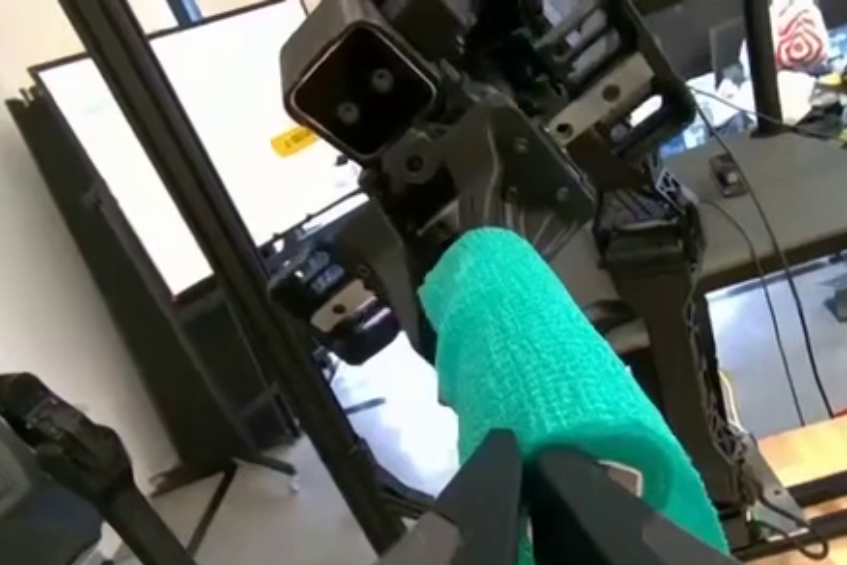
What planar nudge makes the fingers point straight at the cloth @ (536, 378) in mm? 2 right, 12 up
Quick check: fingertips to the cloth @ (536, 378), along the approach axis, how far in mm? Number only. 6
